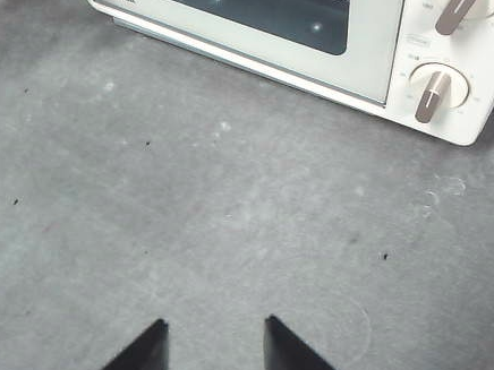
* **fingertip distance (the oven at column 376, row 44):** 26.9 centimeters.
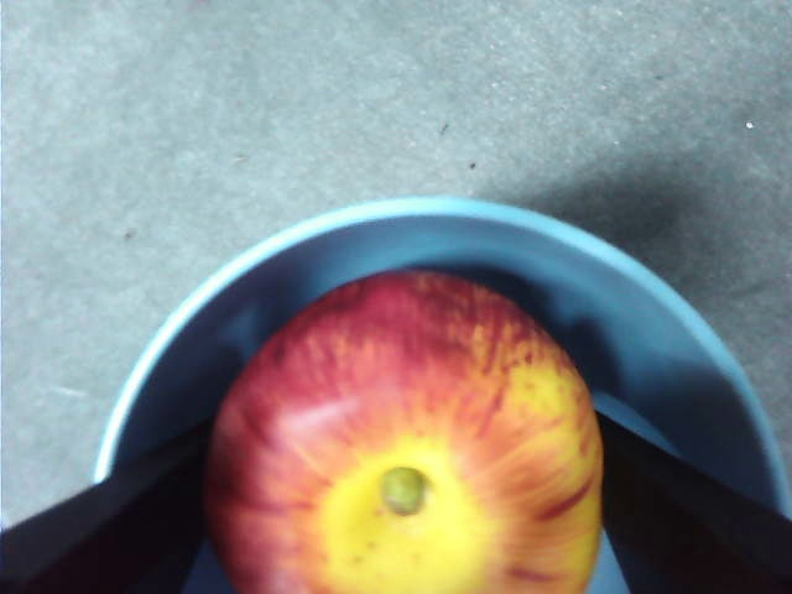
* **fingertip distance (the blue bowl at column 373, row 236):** 4.5 centimeters.
